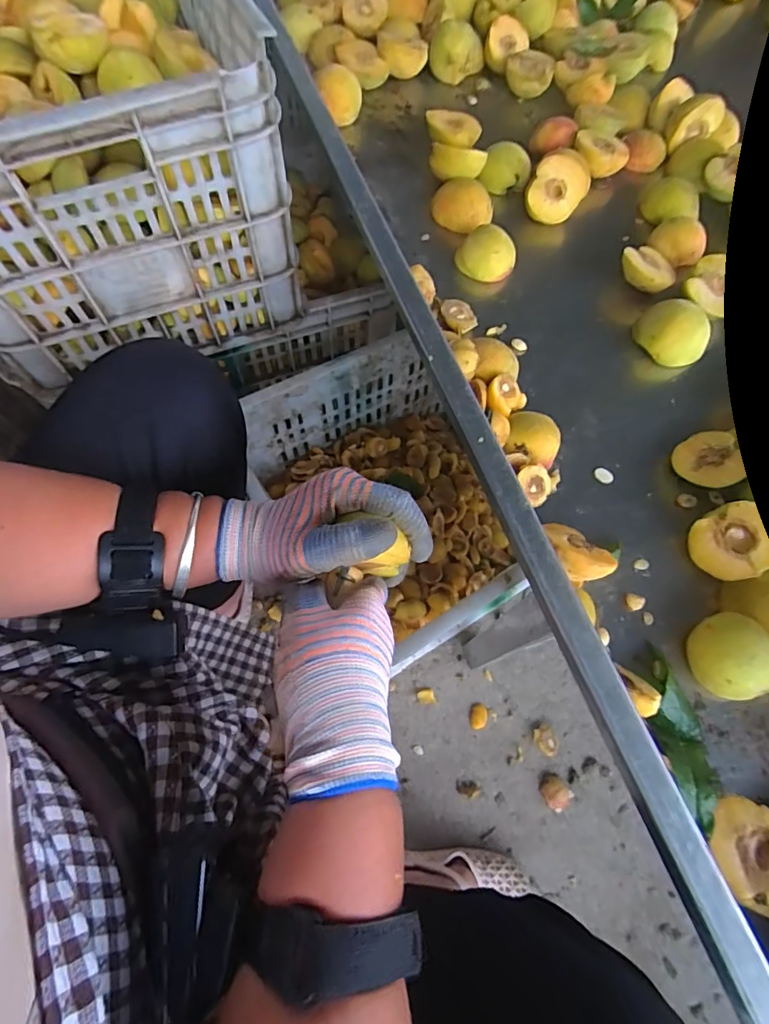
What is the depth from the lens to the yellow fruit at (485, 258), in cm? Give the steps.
Edge pixels: (454, 255), (516, 255)
True size across the line of sight ~ 6.4 cm
Apparent size = 516 - 454 = 62 px
Focal length ~ 480 px
Distance from the camera = focal length * true size / apparent size = 480 * 6.4 / 62 = 49.5 cm
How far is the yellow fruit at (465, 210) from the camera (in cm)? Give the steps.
Edge pixels: (430, 207), (493, 207)
True size across the line of sight ~ 6.8 cm
Apparent size = 493 - 430 = 63 px
Distance from the camera = focal length * true size / apparent size = 480 * 6.8 / 63 = 51.8 cm
